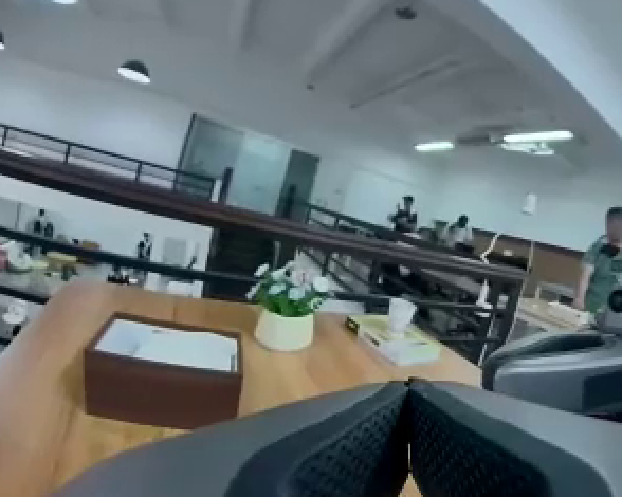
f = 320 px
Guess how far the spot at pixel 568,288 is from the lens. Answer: 409.5 centimeters
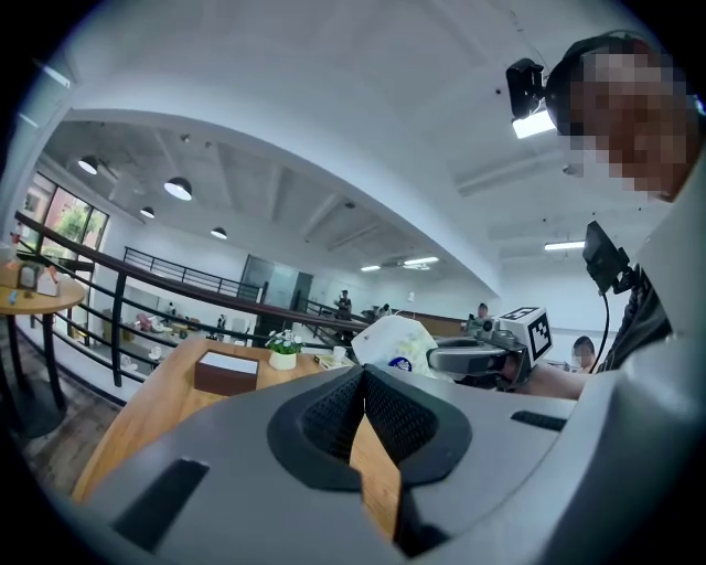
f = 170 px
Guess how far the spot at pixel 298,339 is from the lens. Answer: 76.8 centimeters
